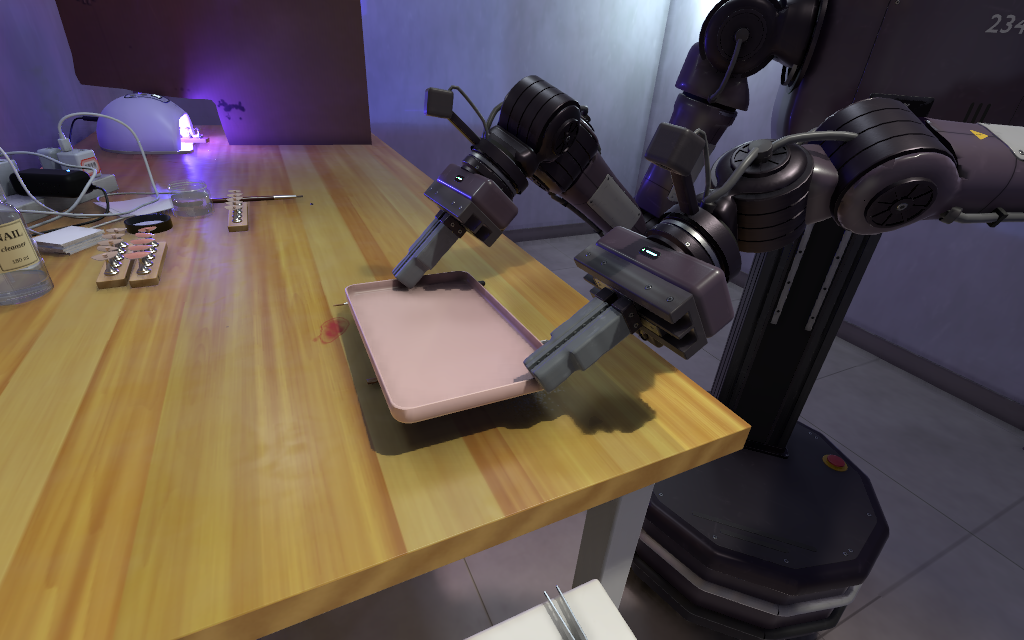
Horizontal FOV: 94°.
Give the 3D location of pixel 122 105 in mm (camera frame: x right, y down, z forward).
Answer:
(-840, -463, 1033)

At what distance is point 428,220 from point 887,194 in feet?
1.984

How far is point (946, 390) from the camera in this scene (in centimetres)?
175.7

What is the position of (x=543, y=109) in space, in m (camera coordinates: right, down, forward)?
(0.030, -0.201, 0.457)

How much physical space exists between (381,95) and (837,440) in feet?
7.381

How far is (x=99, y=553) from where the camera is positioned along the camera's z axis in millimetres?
256

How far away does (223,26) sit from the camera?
3.561ft

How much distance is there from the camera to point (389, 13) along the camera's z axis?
6.759ft

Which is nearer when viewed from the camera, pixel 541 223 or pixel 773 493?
pixel 773 493

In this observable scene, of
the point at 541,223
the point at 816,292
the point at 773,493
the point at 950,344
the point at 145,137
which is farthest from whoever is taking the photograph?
the point at 541,223

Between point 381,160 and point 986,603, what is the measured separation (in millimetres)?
1691

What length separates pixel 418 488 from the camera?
30.6cm

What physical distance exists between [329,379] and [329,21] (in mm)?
1113

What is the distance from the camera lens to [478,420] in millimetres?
365

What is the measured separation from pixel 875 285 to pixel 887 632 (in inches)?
54.95

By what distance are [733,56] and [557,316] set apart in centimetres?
40.7

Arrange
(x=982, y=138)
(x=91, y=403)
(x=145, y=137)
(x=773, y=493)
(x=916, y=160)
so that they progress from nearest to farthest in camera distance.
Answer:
1. (x=916, y=160)
2. (x=982, y=138)
3. (x=91, y=403)
4. (x=773, y=493)
5. (x=145, y=137)

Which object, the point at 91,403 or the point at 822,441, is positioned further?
the point at 822,441

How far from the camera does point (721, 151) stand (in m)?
2.462

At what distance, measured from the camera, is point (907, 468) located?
140.3 cm

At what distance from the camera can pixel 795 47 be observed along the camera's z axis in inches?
23.01

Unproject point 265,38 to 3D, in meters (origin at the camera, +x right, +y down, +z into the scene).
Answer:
(-0.578, -0.660, 1.123)

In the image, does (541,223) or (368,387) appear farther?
(541,223)
